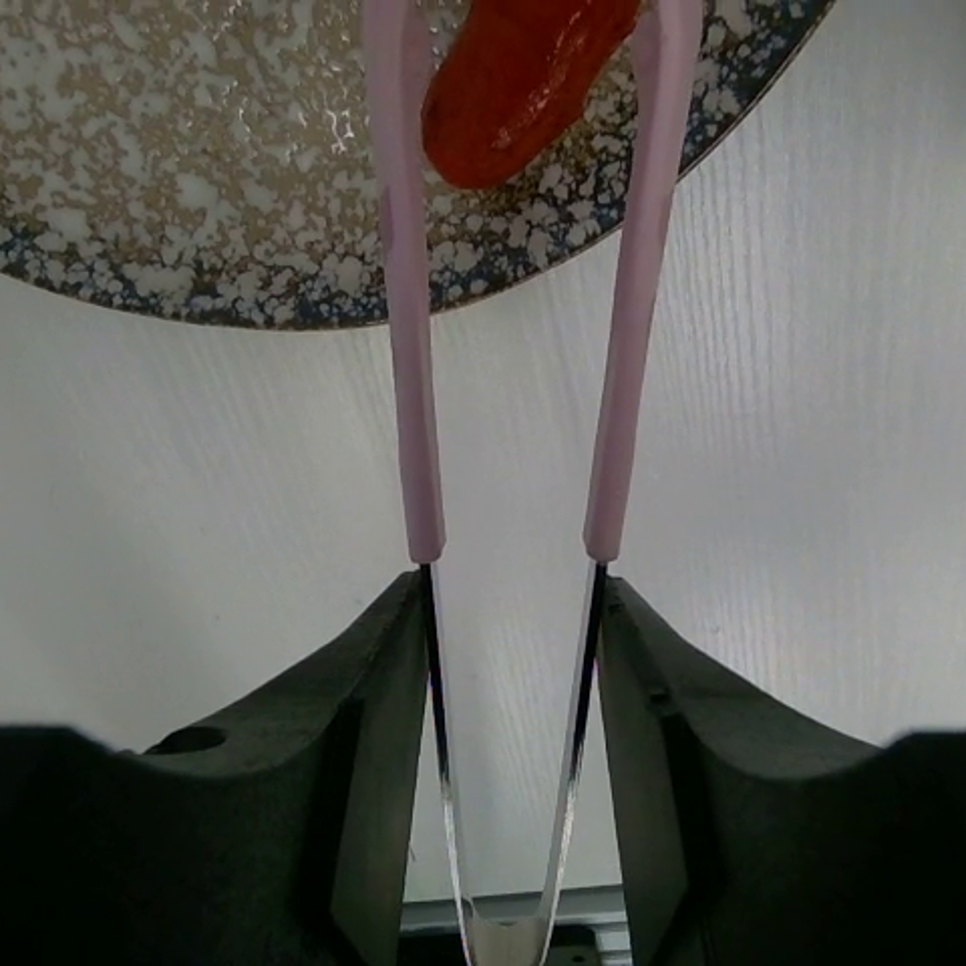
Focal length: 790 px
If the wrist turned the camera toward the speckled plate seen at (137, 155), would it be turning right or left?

Left

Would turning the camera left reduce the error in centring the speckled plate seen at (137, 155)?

Yes

